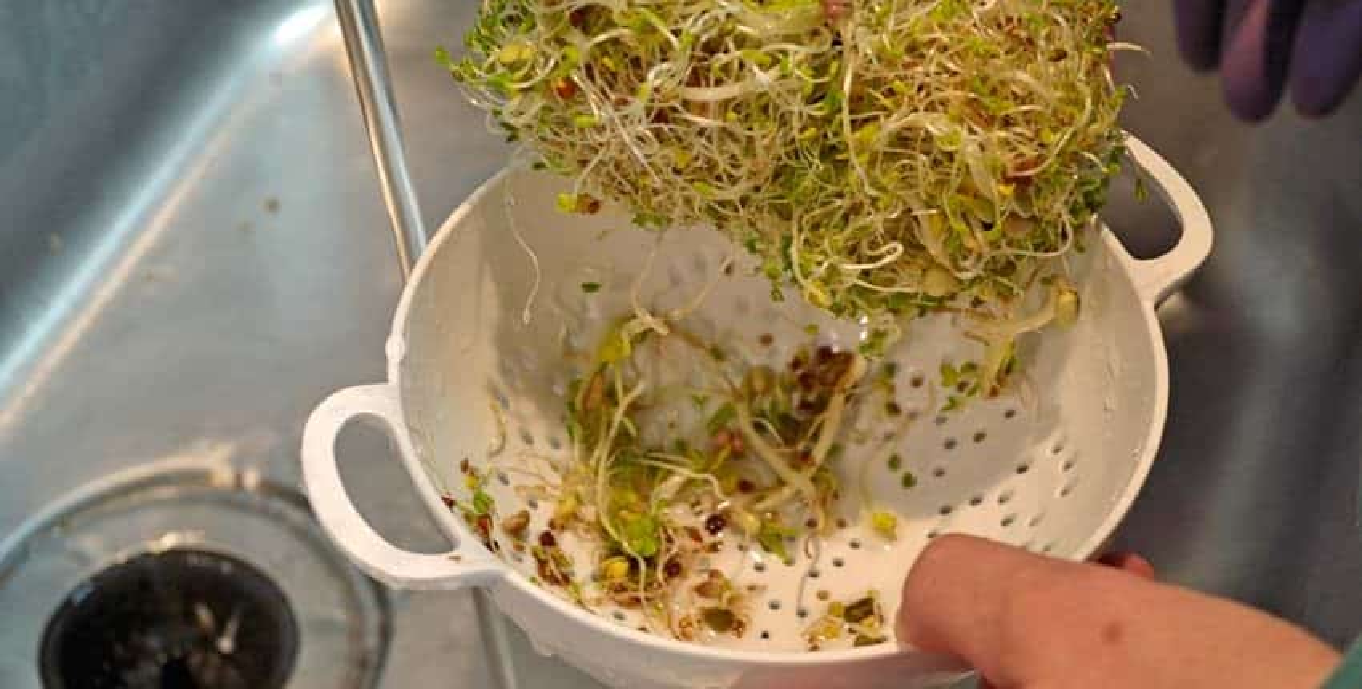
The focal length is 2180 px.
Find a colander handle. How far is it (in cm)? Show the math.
Position in the image: (350, 516)
Endpoints: (318, 406), (435, 587)
Size in the image = √((435 − 318)² + (587 − 406)²) = 216 px
Actual size ≈ 4.5 cm
Distance from the camera = focal length × actual size / size in the image = 2180 × 4.5 / 216 = 45.4 cm
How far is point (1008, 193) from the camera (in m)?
0.45
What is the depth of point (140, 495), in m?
0.58
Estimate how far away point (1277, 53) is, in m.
0.37
